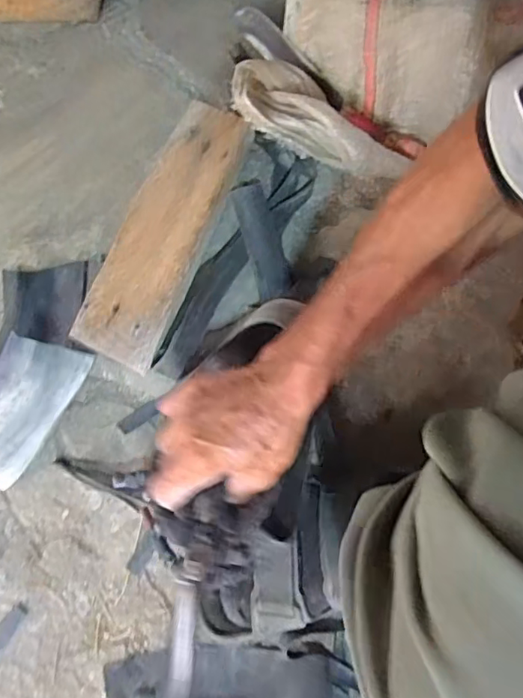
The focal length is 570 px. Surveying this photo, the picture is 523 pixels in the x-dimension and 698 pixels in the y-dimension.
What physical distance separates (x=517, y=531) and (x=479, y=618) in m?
0.02

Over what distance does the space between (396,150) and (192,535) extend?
44.4 centimetres

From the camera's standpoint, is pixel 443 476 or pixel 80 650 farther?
pixel 80 650

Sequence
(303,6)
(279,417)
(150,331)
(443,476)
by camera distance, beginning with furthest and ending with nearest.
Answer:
(303,6)
(150,331)
(279,417)
(443,476)

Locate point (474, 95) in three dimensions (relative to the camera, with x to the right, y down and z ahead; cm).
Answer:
(20.9, -25.1, 54.8)

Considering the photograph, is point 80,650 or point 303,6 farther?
point 303,6

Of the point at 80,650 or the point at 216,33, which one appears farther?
the point at 216,33

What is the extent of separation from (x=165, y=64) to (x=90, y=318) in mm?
370

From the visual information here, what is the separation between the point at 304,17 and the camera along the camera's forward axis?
632 millimetres

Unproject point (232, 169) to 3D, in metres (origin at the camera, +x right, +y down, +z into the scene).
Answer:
(-0.033, -0.202, 0.611)

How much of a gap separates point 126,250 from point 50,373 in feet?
0.48

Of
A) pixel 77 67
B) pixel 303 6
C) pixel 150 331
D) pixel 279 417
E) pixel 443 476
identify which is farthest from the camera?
pixel 77 67

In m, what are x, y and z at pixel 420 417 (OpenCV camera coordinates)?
(0.163, 0.067, 0.612)

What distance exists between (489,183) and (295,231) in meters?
0.34

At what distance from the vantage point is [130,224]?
0.59 meters

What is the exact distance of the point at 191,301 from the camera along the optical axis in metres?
0.60

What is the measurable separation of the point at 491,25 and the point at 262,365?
41.6 centimetres

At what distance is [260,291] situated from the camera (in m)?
0.61

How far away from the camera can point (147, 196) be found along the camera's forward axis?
1.948ft

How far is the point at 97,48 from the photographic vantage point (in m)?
0.71

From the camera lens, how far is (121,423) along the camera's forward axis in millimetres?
594

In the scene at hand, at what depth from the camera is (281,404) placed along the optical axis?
412 millimetres

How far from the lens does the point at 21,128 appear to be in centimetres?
67.6
